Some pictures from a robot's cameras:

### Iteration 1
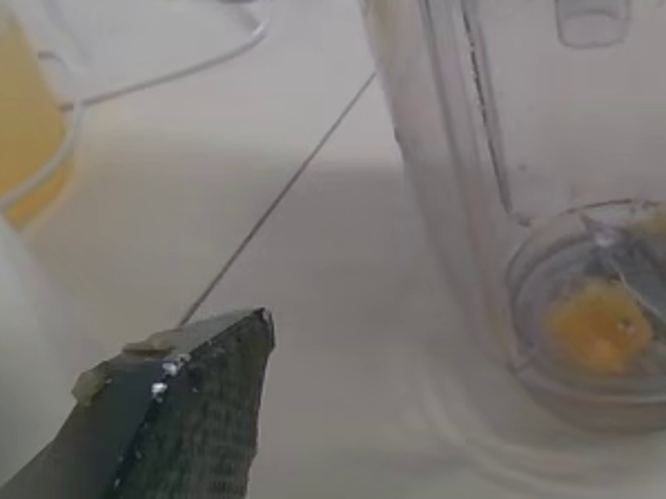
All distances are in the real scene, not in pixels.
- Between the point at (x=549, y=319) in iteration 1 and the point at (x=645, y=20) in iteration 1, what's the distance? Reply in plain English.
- Between the point at (x=549, y=319) in iteration 1 and the point at (x=645, y=20) in iteration 1, the distance is 3.3 inches.

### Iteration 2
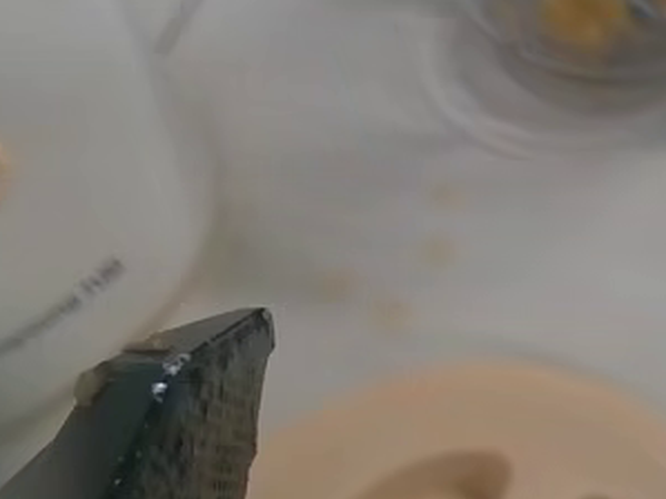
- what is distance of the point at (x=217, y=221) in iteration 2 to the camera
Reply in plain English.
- The point at (x=217, y=221) in iteration 2 has a depth from the camera of 11.0 inches.
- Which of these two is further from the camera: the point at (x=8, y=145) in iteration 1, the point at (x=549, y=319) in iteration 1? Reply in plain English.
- Of the point at (x=8, y=145) in iteration 1 and the point at (x=549, y=319) in iteration 1, the camera is farther from the point at (x=8, y=145) in iteration 1.
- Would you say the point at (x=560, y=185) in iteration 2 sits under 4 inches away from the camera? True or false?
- false
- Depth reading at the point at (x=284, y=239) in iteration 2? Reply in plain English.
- Along the camera's viewing axis, the point at (x=284, y=239) in iteration 2 is 10.7 inches out.
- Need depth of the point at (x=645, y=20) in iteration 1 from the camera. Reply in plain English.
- The camera is separated from the point at (x=645, y=20) in iteration 1 by 5.5 inches.
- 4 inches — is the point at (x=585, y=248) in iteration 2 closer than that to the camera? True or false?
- false
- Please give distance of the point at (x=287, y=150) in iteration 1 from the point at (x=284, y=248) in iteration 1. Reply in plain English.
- distance from the point at (x=287, y=150) in iteration 1 to the point at (x=284, y=248) in iteration 1 is roughly 2.5 inches
